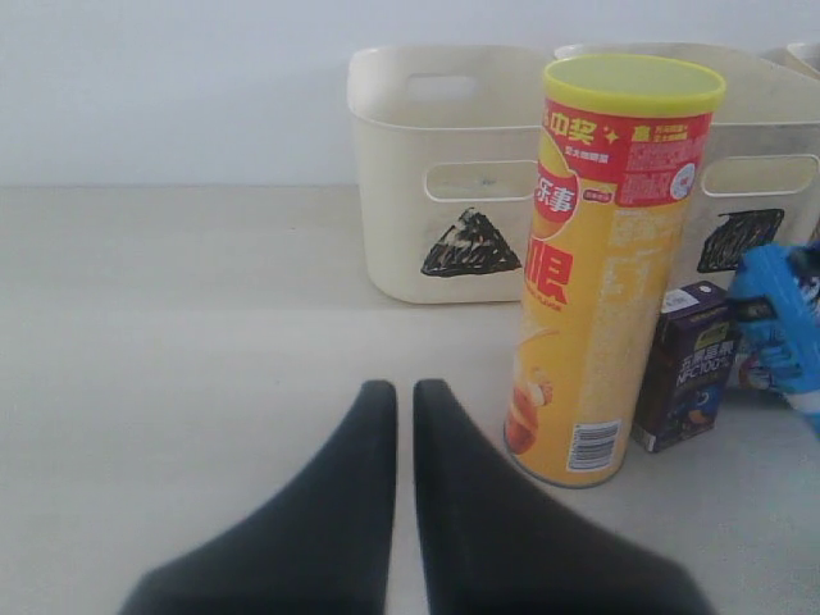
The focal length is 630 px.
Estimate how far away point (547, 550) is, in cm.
6.1
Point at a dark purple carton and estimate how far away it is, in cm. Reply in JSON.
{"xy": [693, 351], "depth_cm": 31.5}
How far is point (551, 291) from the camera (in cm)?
27.8
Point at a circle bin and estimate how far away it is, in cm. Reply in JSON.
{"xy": [445, 115], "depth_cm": 63.9}
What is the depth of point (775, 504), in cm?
32.9
